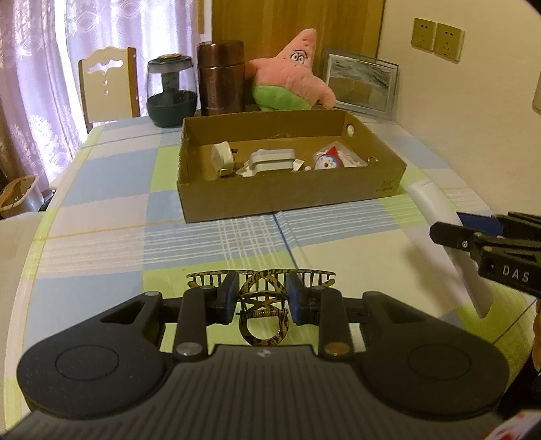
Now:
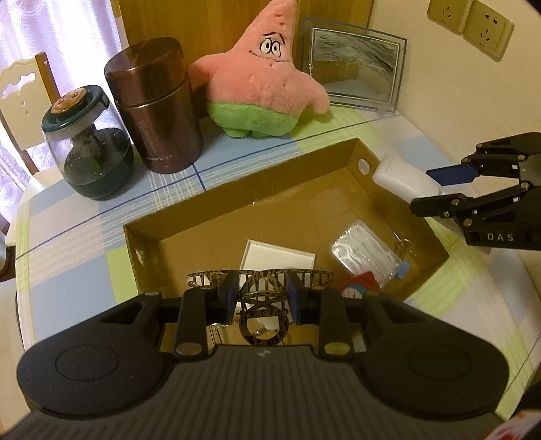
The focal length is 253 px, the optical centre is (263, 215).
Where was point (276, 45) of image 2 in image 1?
[301, 57]
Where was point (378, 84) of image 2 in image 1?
[377, 97]
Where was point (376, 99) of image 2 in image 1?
[375, 109]
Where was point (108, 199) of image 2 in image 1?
[172, 127]
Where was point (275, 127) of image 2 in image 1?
[293, 105]
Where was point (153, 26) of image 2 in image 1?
[228, 33]
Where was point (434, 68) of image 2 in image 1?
[417, 82]
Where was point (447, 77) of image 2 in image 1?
[426, 87]
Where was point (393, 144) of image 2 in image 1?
[383, 135]
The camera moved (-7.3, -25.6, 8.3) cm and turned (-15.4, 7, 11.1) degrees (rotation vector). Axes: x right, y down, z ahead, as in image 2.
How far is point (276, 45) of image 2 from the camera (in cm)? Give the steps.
Match in image 1: (301, 57)
Lens distortion: too large to triangulate
Depth by eye ≈ 33.0 cm
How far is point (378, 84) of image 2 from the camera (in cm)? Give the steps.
Match in image 1: (377, 97)
Lens distortion: too large to triangulate
Depth by eye ≈ 43.3 cm
